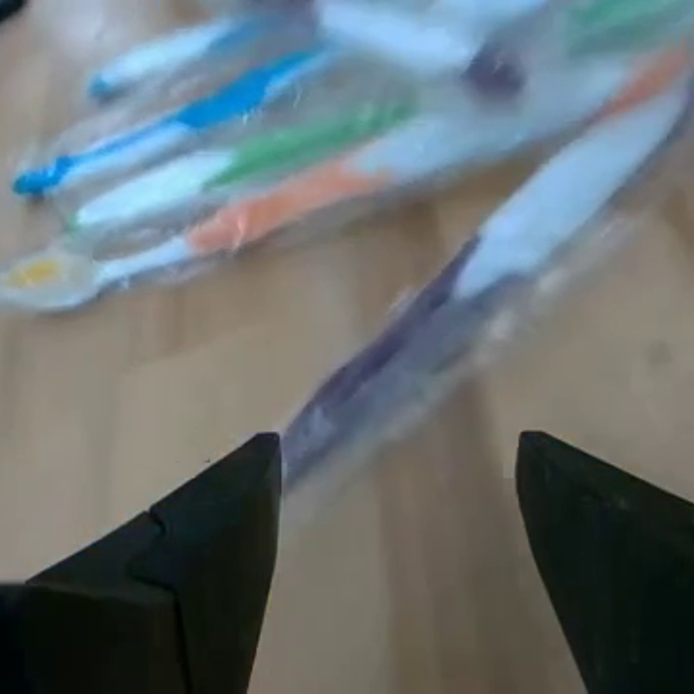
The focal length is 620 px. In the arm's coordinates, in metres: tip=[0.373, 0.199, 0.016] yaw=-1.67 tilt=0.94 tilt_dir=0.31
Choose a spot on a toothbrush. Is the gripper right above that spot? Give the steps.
Toothbrush: pixel (263, 83)
Where the gripper would land: (425, 473)
Gap right in the image ≈ -0.033 m
Gap up in the image ≈ 0.110 m
Image right, in the arm's axes = (cos(yaw), sin(yaw)) = (cos(-1.67), sin(-1.67)) = (-0.099, -0.995)
Image up, in the arm's axes = (-sin(yaw), cos(yaw)) = (0.995, -0.099)
Move = gap right · image right + gap up · image up = -0.033 · (-0.099, -0.995) + 0.110 · (0.995, -0.099) = (0.113, 0.022) m
Goal = tip + move = (0.373, 0.199) + (0.113, 0.022) = (0.486, 0.221) m
Length of the move = √(0.113² + 0.022²) = 0.115 m
Lined up (within 0.02 m)? 0.115 ≥ 0.02, so no
